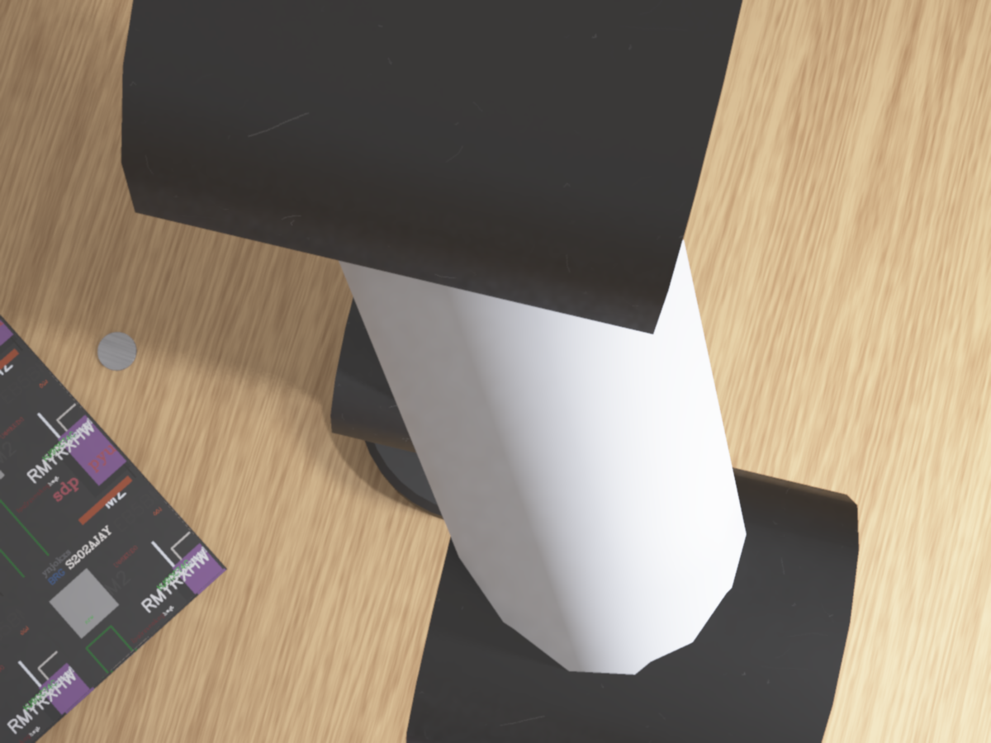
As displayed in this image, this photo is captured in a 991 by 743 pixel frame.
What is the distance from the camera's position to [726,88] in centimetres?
93.3

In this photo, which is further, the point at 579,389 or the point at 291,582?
the point at 291,582

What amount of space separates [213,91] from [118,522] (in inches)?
24.04

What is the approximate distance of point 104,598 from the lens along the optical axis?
2.913ft

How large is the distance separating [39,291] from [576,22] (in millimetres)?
661

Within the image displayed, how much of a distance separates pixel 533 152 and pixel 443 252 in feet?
0.093

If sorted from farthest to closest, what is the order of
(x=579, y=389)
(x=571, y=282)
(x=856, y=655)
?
(x=856, y=655), (x=579, y=389), (x=571, y=282)

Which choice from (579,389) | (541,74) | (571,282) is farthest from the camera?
(579,389)

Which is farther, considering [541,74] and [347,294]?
[347,294]

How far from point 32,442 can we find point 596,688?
51.7 cm

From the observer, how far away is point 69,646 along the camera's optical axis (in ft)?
2.903

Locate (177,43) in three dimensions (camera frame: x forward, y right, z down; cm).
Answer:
(30.6, -5.1, -5.2)

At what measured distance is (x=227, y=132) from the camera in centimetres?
31.3

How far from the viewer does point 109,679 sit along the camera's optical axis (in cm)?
89.4

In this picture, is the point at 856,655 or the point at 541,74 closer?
the point at 541,74

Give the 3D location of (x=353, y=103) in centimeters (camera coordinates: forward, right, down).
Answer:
(30.6, -2.3, -4.3)

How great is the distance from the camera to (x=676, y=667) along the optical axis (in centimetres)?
43.9

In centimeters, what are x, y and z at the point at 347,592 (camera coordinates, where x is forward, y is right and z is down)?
(90.0, -6.9, 10.3)

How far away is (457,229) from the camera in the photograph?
1.041ft

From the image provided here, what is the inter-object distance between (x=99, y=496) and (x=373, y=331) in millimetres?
544

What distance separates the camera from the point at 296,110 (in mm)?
307

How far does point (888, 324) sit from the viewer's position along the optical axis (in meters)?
0.917
